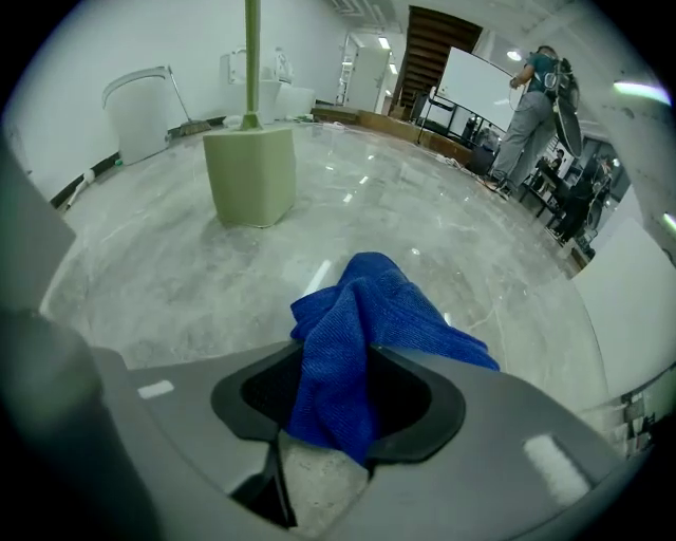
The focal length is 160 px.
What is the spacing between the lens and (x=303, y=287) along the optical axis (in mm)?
150

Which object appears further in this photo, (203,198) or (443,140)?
(443,140)

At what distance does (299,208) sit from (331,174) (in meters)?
0.176

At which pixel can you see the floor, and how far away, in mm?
[444, 243], 241 mm

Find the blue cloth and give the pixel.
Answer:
(365,318)

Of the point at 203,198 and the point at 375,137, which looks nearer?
the point at 203,198

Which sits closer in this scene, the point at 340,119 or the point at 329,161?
the point at 329,161

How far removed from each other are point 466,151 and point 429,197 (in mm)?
2861

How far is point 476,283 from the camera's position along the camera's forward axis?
19.3 centimetres

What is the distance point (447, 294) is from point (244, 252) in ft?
0.803

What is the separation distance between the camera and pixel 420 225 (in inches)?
10.40

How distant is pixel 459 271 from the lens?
20.3 cm

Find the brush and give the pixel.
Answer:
(252, 58)

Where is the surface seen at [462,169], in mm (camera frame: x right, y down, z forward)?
(1241, -979, 1225)

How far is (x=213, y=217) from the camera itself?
0.632 ft

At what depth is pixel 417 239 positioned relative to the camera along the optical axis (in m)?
0.233

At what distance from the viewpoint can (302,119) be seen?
136.5cm

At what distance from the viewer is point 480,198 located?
576mm

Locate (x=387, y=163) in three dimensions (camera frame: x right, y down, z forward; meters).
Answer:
(0.182, -0.393, 0.532)

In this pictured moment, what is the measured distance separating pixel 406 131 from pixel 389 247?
303.7 centimetres
